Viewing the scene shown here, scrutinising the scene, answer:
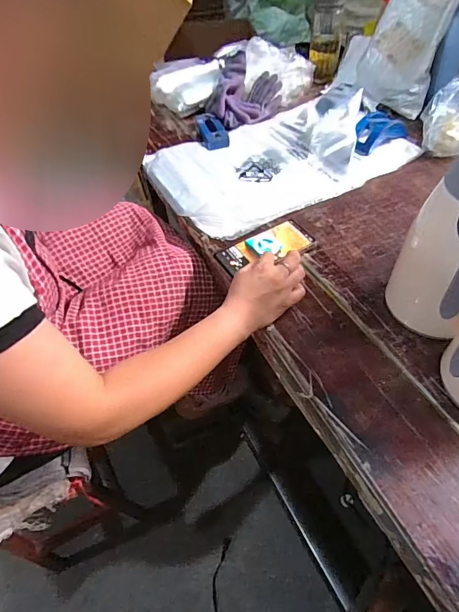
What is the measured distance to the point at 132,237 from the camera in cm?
78.4

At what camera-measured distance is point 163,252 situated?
27.26 inches

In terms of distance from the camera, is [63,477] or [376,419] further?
[63,477]

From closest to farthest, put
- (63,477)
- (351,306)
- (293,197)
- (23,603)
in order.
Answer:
(351,306), (63,477), (293,197), (23,603)

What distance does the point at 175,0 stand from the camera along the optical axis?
1.508m

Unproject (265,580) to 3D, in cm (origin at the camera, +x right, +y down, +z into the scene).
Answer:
(9.0, 69.0, 97.2)

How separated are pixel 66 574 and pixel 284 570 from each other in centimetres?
52.3

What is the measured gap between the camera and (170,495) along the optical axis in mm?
1050

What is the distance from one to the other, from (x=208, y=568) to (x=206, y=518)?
0.119 m

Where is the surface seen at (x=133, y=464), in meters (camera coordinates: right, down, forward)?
(-0.243, 0.406, 1.030)

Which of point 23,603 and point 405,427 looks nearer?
point 405,427

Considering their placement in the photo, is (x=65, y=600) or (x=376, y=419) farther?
(x=65, y=600)

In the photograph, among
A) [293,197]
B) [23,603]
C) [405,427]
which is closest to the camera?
[405,427]

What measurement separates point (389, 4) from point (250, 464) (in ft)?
3.944

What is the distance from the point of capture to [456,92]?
0.815m

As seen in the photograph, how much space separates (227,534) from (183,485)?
0.171 meters

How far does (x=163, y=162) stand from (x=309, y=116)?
1.129ft

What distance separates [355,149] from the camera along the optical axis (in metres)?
0.840

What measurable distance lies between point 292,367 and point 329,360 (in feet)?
0.158

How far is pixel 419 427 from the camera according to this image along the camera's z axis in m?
0.458

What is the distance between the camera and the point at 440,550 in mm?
369

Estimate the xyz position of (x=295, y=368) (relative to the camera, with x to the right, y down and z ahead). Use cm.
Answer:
(8.7, 8.2, 52.5)

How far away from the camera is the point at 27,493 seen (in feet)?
2.109
